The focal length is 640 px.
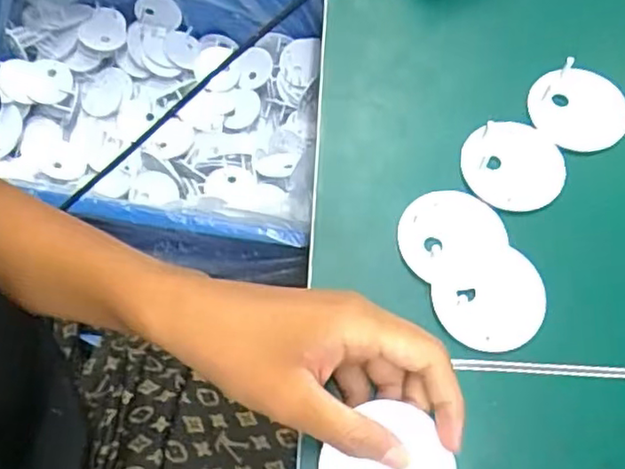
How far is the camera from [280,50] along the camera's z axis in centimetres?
87.0

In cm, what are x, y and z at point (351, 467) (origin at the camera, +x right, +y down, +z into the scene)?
(1.8, 11.0, 30.0)

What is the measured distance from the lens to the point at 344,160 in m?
0.411

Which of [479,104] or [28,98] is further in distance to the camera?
[28,98]

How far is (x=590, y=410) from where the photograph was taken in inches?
13.41

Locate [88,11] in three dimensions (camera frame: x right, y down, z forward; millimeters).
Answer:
(-292, -290, 829)

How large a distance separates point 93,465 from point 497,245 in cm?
30.7

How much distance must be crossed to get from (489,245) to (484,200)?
0.106ft

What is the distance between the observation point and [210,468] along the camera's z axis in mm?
443

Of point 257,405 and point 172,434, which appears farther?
point 172,434

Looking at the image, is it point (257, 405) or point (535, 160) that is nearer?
point (257, 405)

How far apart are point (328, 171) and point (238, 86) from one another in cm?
50.1

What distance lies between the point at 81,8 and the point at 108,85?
0.101 m

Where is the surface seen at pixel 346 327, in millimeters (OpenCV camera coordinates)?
(15, 42, 288)

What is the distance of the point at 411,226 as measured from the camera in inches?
14.73

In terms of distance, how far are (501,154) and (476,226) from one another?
55mm

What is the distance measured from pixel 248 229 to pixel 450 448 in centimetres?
30.7

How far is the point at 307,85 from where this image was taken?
840 mm

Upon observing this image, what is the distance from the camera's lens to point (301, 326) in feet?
0.952

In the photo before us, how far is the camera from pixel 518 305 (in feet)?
1.163

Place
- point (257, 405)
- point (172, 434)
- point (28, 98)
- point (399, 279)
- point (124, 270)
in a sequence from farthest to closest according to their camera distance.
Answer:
point (28, 98) > point (172, 434) > point (399, 279) > point (124, 270) > point (257, 405)

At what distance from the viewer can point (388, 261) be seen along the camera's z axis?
37.9 centimetres

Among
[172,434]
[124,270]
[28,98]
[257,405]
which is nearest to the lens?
[257,405]
